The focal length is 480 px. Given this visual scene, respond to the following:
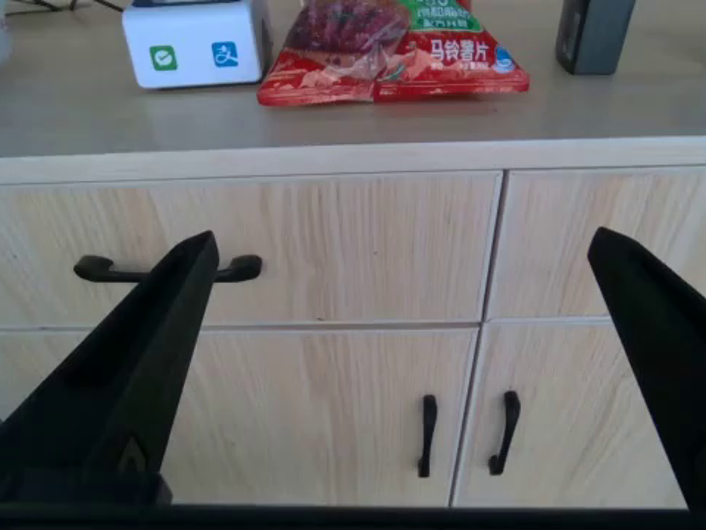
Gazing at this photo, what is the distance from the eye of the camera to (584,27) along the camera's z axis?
1.132 ft

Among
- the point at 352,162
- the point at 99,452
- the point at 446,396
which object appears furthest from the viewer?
the point at 446,396

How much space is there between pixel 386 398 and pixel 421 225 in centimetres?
20.7

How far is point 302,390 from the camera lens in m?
0.455

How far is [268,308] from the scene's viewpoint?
380mm

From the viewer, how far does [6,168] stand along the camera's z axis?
304 millimetres

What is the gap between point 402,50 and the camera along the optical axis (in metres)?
0.298

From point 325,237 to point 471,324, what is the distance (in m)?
0.145

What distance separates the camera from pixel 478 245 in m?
0.334

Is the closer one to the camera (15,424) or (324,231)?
(15,424)

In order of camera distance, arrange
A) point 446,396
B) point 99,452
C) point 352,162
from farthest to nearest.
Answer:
1. point 446,396
2. point 352,162
3. point 99,452

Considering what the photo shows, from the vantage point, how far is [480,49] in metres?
0.294

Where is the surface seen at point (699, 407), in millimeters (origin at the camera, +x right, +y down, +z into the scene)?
(59, 24, 80)

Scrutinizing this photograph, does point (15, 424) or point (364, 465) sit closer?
point (15, 424)

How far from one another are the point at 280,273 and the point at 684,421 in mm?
293

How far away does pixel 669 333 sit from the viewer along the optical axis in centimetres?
8.8

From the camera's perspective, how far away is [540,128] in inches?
11.78

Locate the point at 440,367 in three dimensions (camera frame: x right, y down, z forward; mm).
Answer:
(78, 91, 427)

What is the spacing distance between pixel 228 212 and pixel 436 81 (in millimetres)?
157

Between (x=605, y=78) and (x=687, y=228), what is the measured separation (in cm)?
12.7

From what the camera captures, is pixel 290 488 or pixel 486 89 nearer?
pixel 486 89

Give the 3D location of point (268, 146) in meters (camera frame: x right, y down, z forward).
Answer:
(-0.050, -0.071, 0.294)

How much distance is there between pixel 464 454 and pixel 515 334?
206 mm
